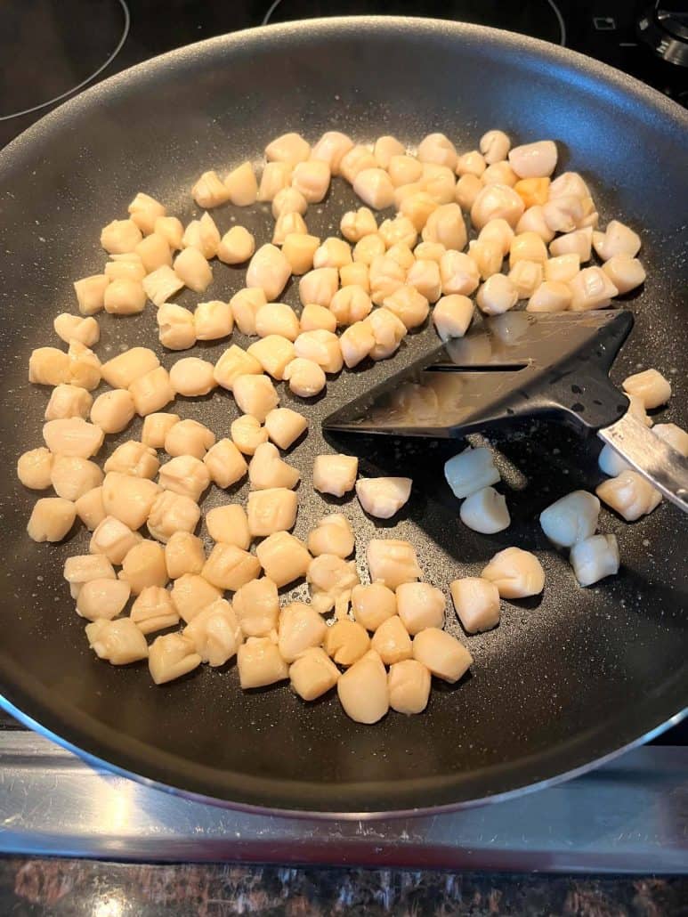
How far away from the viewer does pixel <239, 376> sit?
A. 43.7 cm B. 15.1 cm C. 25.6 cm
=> A
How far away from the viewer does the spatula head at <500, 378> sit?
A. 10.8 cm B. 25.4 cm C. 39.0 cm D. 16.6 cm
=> C
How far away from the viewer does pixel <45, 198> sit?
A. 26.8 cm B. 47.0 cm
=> B
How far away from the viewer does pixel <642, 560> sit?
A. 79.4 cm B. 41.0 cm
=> B
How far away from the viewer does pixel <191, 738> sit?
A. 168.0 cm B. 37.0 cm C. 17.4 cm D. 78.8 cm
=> B
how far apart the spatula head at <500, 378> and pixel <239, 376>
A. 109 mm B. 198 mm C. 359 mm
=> A
